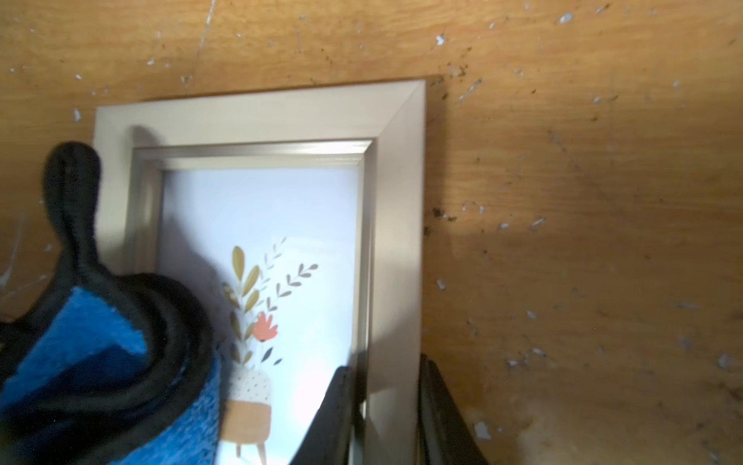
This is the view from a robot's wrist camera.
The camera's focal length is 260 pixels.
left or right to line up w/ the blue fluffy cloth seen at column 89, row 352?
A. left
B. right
A
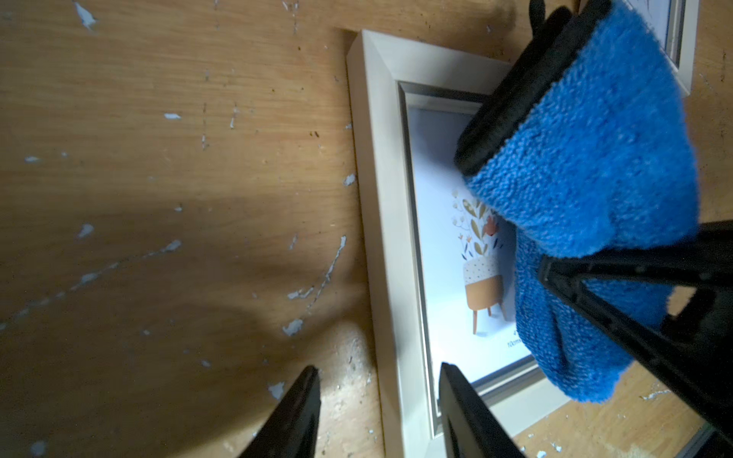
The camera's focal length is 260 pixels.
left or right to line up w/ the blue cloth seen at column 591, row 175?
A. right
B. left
A
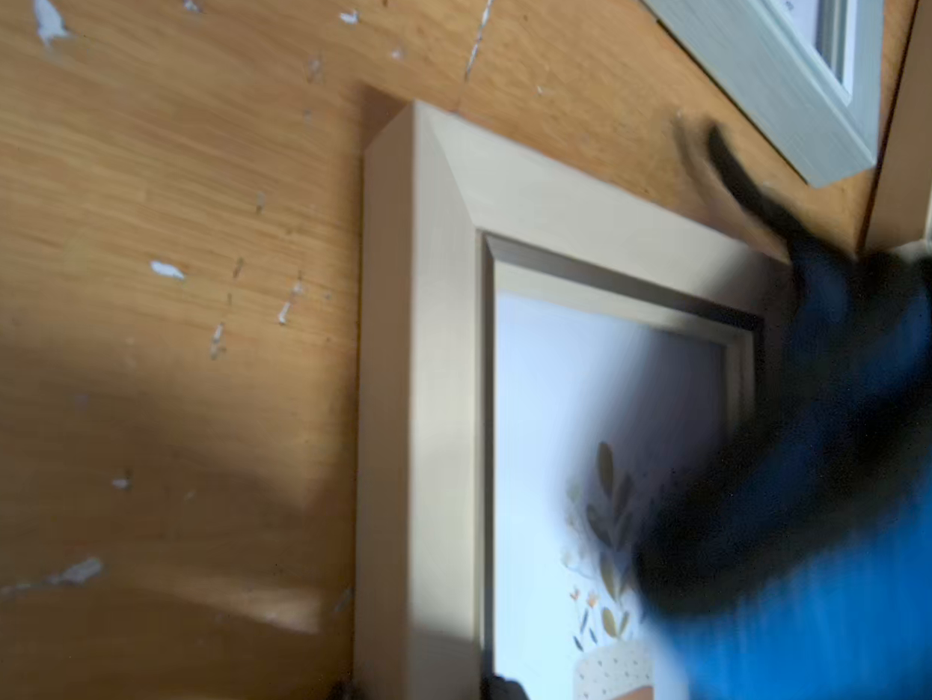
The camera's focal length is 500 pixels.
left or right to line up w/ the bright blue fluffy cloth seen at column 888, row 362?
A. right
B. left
A
